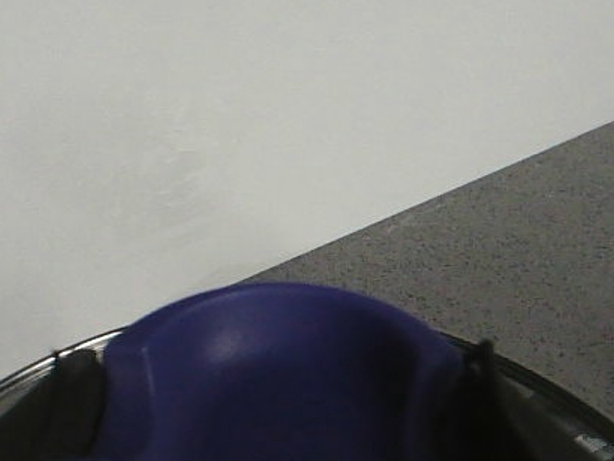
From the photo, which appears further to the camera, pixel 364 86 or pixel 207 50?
pixel 364 86

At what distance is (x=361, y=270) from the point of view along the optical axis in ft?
1.55

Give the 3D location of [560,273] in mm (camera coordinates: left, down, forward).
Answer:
(-158, 26, 471)

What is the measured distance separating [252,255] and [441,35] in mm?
189

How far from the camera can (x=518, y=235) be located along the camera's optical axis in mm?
504

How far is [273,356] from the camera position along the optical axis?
129 mm

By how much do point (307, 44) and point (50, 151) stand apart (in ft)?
0.52

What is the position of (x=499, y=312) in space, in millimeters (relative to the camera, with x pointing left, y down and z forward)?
(-112, 47, 440)

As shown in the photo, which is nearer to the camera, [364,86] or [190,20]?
[190,20]

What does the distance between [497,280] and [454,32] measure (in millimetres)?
165

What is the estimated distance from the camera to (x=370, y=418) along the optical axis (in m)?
0.12

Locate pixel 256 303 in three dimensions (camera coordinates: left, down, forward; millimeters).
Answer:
(9, 13, 132)

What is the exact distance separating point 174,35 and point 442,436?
0.30 meters

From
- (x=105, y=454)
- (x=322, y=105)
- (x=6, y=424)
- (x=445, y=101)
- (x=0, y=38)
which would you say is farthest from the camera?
(x=445, y=101)

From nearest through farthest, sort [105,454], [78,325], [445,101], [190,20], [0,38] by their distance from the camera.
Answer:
[105,454], [0,38], [190,20], [78,325], [445,101]

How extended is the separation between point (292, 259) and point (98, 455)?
377mm

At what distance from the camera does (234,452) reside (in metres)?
0.12

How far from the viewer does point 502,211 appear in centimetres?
52.8

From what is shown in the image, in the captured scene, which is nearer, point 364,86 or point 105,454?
point 105,454

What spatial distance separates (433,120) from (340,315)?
1.322ft

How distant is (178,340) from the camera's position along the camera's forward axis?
0.409 ft

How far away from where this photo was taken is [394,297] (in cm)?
45.0

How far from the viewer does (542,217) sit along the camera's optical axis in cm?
52.2
